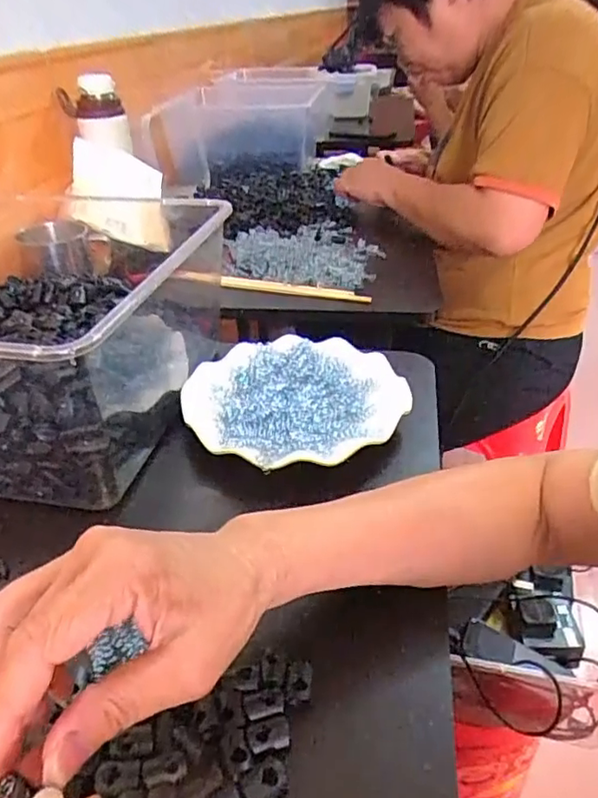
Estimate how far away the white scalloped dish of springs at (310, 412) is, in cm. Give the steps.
Edges: (181, 412), (411, 391)
Physical size ~ 19.6 cm
Apparent size = sqrt((411 - 181)**2 + (412 - 391)**2) = 231 px
Focal length ~ 600 px
Distance = focal length * physical size / apparent size = 600 * 19.6 / 231 = 50.9 cm
